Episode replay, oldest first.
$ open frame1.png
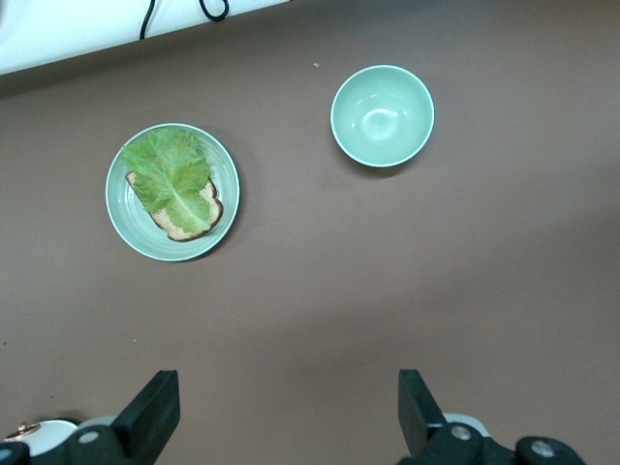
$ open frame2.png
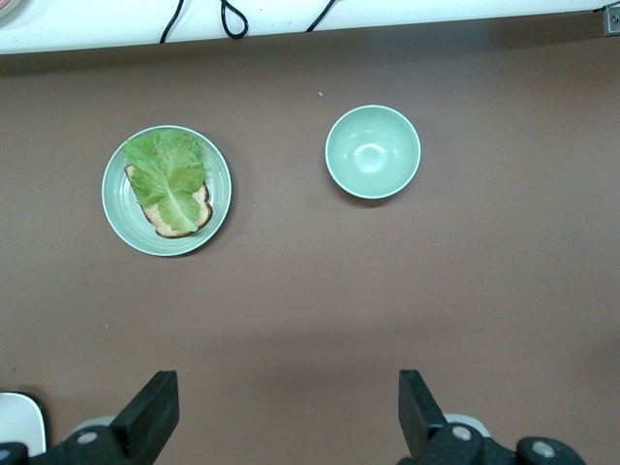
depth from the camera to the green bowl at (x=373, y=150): 57.4 centimeters.
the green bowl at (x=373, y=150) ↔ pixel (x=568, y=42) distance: 35.6 centimeters.
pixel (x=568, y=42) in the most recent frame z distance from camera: 58.6 centimeters.
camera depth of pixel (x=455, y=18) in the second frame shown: 59.2 centimeters.
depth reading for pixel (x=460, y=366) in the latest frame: 56.7 centimeters.
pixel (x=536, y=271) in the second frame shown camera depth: 57.1 centimeters.
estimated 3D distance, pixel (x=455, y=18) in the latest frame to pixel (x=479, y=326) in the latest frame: 48.6 centimeters.
